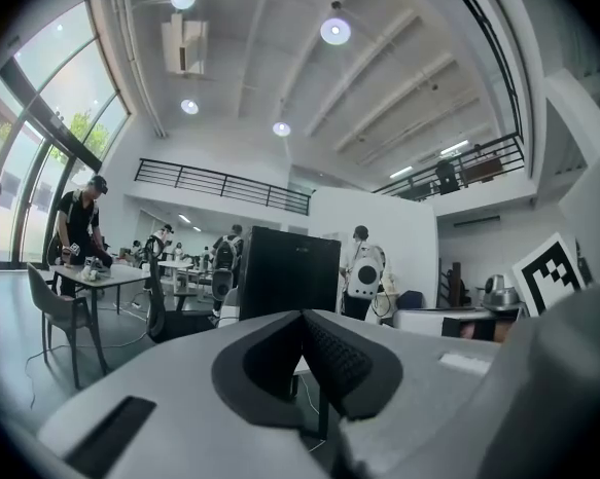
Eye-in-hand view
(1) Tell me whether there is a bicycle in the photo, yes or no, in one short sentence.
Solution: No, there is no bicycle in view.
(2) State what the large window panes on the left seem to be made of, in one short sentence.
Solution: They seem to be made of glass.
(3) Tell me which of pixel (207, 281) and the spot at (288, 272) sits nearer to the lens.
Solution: The spot at (288, 272).
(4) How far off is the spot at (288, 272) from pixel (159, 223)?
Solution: Roughly 7.12 m.
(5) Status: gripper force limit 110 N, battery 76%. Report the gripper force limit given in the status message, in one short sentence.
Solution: The gripper force limit is 110 N.
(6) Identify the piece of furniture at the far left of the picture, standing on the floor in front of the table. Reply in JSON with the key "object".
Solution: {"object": "chair"}
